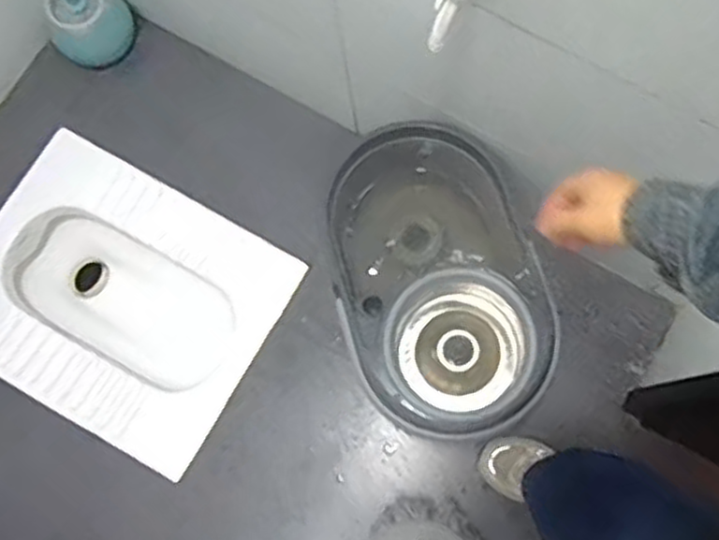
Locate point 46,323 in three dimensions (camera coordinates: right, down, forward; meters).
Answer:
(-0.560, 0.096, 1.399)

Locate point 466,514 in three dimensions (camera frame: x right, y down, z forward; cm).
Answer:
(18.5, 41.8, 126.6)

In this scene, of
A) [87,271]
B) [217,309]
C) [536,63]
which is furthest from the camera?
[87,271]

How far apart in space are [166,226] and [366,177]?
453 millimetres

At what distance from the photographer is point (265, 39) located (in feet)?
4.69

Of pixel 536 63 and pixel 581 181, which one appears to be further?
pixel 536 63

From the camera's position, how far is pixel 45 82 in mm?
1496

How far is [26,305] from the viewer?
142.0 cm

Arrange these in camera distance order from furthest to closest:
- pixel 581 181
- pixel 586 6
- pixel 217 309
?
pixel 217 309 > pixel 586 6 > pixel 581 181

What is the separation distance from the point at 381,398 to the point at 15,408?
720 mm

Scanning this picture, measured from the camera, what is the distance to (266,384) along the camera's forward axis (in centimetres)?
130.0

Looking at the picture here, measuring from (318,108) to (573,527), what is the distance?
0.90m

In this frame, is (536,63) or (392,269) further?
(392,269)

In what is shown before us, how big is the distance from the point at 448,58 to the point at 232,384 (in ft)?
2.30

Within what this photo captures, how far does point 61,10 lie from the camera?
54.23 inches

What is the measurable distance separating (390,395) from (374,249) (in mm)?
304

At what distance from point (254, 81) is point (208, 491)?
30.99 inches

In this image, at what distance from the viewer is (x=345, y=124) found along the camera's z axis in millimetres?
1441

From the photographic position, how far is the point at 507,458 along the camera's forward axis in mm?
1202

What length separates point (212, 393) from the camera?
4.405 ft

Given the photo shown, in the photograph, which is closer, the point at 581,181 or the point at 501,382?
the point at 581,181

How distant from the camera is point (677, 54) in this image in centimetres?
70.8

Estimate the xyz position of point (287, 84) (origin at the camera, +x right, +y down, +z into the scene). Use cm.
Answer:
(-13.5, -35.8, 145.6)
